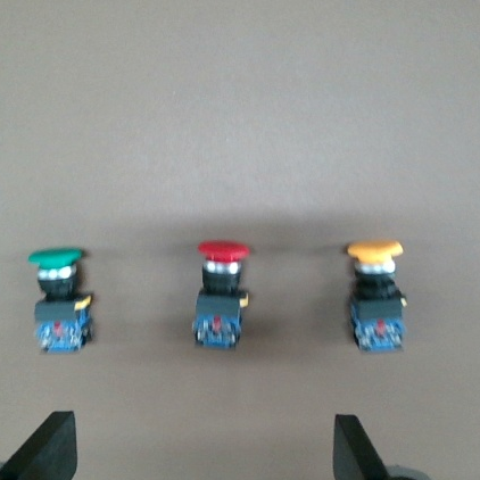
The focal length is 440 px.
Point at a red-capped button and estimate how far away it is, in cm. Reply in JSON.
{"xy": [218, 251], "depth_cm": 32.4}
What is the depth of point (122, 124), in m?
0.339
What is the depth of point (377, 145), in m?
0.333
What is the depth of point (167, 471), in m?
0.387
